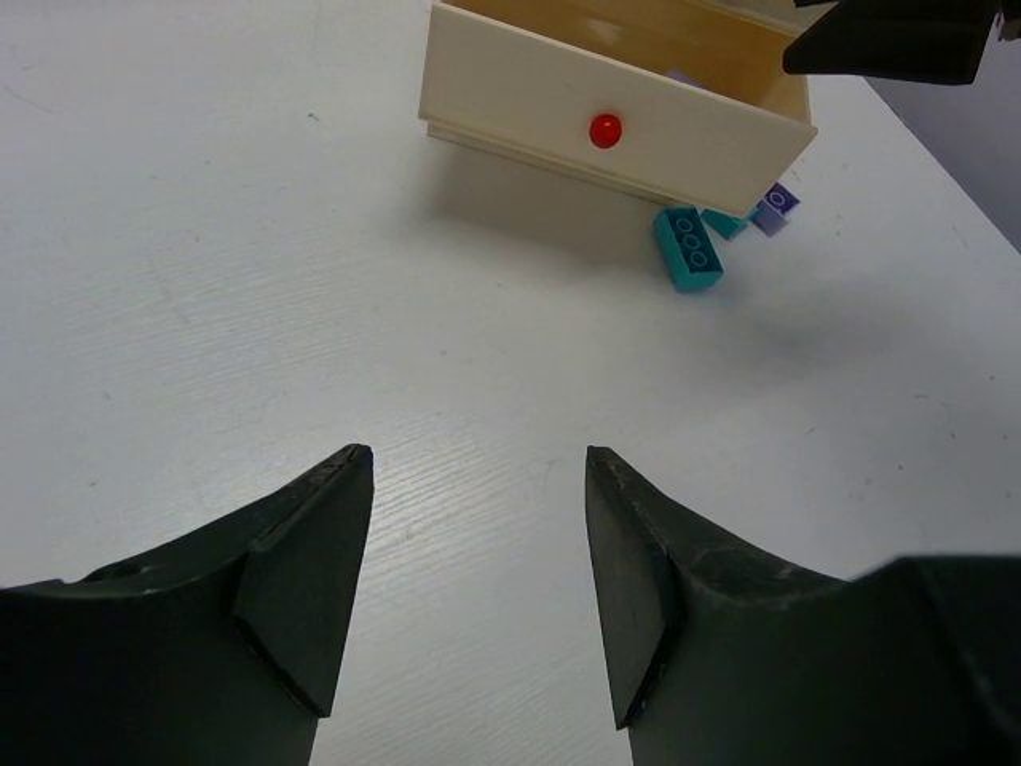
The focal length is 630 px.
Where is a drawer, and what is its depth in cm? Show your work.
Location: (522, 72)
Edges: (427, 57), (810, 125)
Size in the image = √((810 - 427)² + (125 - 57)²) = 389 px
Physical size ≈ 21.9 cm
Depth = focal length × physical size / size in the image = 630 × 21.9 / 389 = 35.5 cm
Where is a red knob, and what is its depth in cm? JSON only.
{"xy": [608, 128], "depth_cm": 36.6}
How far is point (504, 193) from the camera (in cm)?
49.0
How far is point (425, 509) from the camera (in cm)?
37.1
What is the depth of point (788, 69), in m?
0.306
